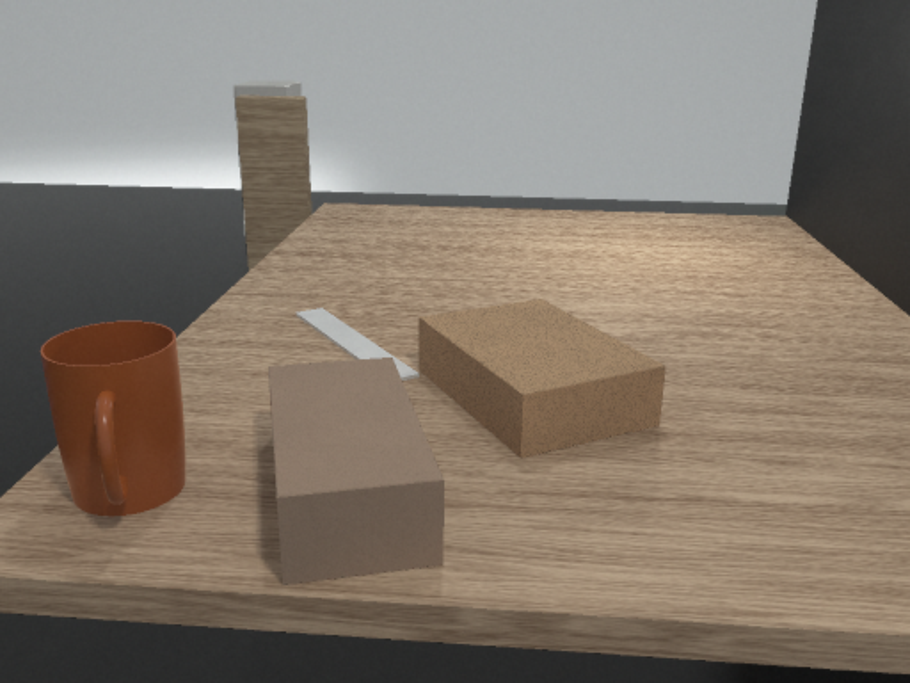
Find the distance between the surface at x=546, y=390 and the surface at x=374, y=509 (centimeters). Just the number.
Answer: 19.3
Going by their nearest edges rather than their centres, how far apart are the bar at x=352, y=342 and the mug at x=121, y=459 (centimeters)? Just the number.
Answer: 21.4
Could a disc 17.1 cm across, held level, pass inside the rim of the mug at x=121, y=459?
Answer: No.
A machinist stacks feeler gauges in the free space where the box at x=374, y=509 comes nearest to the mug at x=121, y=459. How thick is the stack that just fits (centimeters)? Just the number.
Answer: 6.0
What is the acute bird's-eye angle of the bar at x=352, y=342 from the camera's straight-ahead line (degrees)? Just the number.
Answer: 32
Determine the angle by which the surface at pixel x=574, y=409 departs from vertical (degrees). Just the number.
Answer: 0
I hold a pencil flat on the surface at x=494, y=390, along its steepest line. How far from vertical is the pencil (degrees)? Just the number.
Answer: 0
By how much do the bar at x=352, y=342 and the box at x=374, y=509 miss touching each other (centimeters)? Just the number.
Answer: 8.4
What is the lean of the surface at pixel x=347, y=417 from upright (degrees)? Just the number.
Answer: 90
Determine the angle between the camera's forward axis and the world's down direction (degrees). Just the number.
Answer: 69
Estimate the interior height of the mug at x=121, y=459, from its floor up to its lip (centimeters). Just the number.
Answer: 10.8
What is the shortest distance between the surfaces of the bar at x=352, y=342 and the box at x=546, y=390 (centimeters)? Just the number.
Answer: 0.6
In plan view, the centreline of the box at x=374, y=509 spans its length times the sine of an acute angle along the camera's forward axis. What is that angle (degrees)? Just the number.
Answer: 77
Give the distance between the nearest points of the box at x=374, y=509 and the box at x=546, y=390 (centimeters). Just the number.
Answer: 6.6
